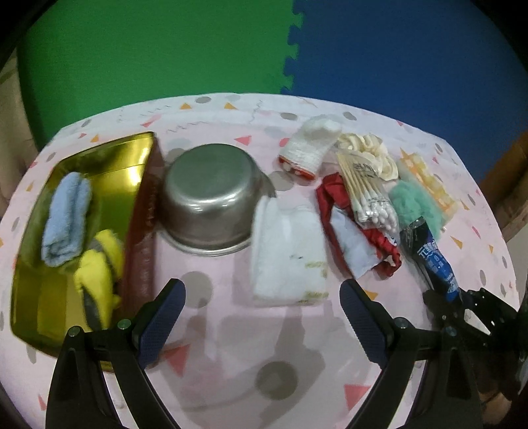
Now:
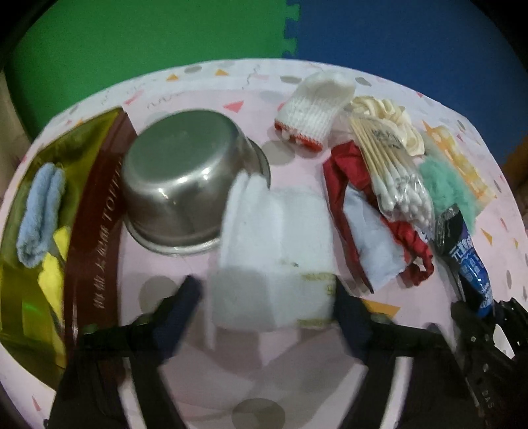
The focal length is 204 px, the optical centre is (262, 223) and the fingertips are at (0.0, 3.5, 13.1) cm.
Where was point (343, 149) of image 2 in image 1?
[331, 179]
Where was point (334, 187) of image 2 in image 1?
[324, 206]
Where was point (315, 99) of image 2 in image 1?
[310, 140]
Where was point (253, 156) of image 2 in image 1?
[264, 183]
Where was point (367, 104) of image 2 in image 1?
[350, 140]
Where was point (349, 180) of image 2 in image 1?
[335, 202]
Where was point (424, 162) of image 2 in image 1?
[396, 185]
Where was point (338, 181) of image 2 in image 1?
[326, 203]
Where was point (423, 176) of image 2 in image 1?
[392, 197]
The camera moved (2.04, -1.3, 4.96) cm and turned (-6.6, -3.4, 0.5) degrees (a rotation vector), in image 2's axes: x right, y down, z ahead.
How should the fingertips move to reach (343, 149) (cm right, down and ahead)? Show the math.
Match in image 1: (331, 179)
Lens distortion: too large to triangulate
Depth ~ 13.6 cm
Right of the camera ~ 6.0 cm
Down from the camera ~ -5.5 cm
From the fingertips = (right, down, depth) - fingertips = (6.0, -5.5, 13.6) - (0.0, 3.5, 13.1) = (6.0, -9.0, 0.5) cm
Between the fingers? no
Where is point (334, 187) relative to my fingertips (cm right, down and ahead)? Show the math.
Match in image 1: (324, 206)
Lens distortion: small
Corrected for the turn = (324, 206) rotated by (6.6, 3.4, -0.5) degrees = (338, 181)
Disparity in y = 181 - 187 = -6 px, too small to triangulate
Depth ~ 14.3 cm
Right of the camera ~ 5.3 cm
Down from the camera ~ -2.7 cm
From the fingertips = (right, down, depth) - fingertips = (5.3, -2.7, 14.3) - (0.0, 3.5, 13.1) = (5.3, -6.2, 1.2) cm
Between the fingers? no
